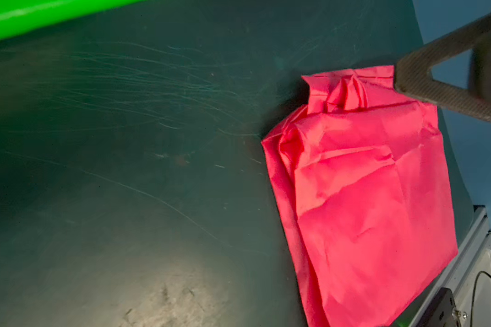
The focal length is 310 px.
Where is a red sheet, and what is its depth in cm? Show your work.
Position in the image: (354, 153)
Endpoints: (336, 72), (395, 319)
Span in pixels = sqrt((395 - 336)^2 + (319 - 72)^2) = 254 px
Actual span ≈ 25.0 cm
Distance from the camera = focal length * actual span / span in pixels = 310 * 25.0 / 254 = 30.5 cm
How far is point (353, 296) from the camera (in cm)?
29.2
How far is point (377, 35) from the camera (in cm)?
38.7
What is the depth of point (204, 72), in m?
0.241
